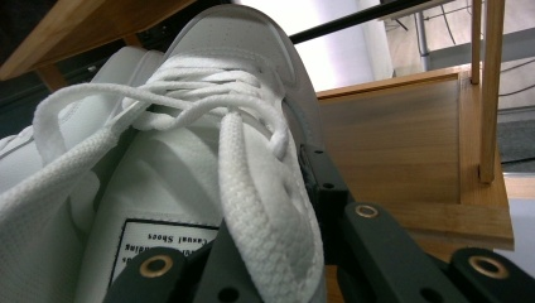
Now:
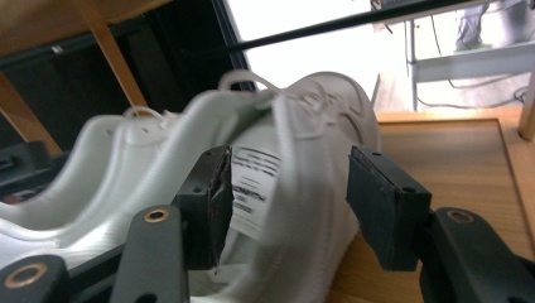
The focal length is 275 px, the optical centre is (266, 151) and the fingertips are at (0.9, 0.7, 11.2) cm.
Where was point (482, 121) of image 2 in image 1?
[446, 77]
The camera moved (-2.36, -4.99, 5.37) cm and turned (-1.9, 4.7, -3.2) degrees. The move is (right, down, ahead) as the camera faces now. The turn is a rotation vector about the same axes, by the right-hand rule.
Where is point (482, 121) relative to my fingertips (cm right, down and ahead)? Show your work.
In image 1: (446, 77)
Lens distortion: small
With the camera's turn undone = (446, 77) rotated by (1.9, -4.7, 3.2) degrees = (421, 80)
Disparity in x = 421 − 482 = -61 px
Pixels from centre = 421 − 266 = 155 px
Depth = (focal length × move right − pixels from centre × move ahead) ÷ disparity = (275 × (-2.36) − 155 × 5.37) ÷ (-61) = (-649 − 832.35) ÷ (-61) = -1481.35 ÷ (-61) = 24.3 cm
Right of the camera ≈ 19.3 cm
Down from the camera ≈ -2.6 cm
Offset = (right, down, depth) − fingertips = (19.3, -2.6, 24.3) − (0.9, 0.7, 11.2) = (18.4, -3.3, 13.1) cm
Between the fingers? no
